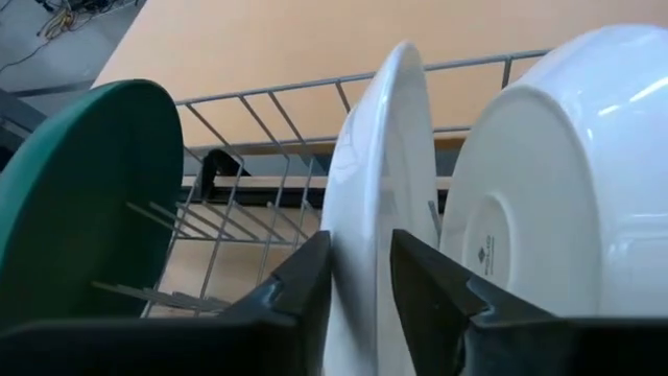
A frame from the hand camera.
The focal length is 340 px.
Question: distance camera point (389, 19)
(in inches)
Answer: 21 inches

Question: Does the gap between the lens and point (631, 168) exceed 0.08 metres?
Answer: Yes

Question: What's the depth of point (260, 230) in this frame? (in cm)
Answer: 44 centimetres

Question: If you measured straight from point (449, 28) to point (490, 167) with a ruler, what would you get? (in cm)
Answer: 38 centimetres

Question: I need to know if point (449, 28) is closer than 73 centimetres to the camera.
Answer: Yes

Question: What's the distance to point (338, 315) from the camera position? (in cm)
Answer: 10 centimetres

